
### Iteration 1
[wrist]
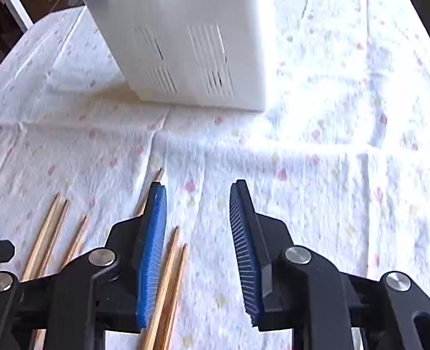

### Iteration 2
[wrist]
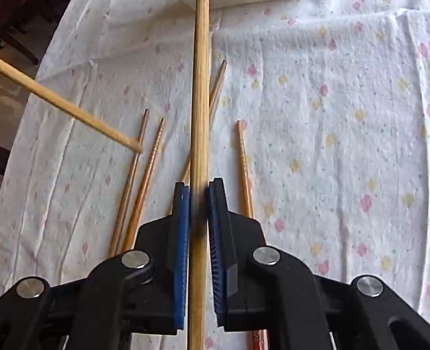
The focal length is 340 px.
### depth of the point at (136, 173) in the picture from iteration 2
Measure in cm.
~30.2 cm

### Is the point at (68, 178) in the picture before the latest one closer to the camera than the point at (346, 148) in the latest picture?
no

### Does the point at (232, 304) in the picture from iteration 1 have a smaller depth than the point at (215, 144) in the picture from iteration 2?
yes

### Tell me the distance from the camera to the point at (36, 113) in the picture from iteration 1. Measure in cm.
~34.8 cm

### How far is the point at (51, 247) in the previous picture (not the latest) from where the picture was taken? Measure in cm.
~25.7 cm

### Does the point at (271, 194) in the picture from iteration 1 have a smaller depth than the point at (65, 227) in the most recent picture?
yes

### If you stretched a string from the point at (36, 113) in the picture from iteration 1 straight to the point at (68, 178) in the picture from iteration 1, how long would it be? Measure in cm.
~11.7 cm

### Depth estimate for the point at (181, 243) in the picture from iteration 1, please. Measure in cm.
~24.3 cm

